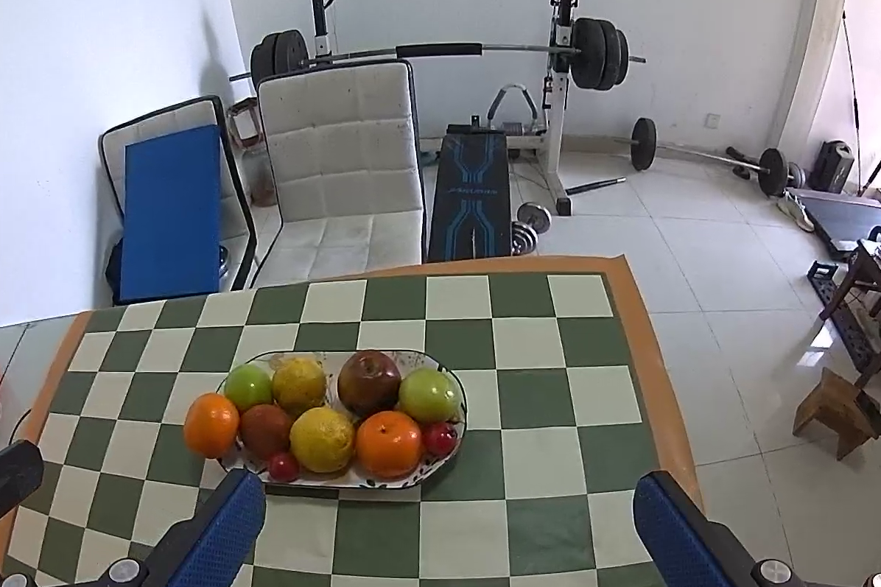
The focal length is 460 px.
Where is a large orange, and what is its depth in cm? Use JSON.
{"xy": [387, 437], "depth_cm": 38.8}
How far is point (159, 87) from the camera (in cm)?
114.5
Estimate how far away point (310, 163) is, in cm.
106.8
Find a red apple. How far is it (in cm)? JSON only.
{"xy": [440, 437], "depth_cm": 40.0}
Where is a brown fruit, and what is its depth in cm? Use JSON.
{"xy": [264, 427], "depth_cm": 39.3}
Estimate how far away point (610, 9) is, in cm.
159.1
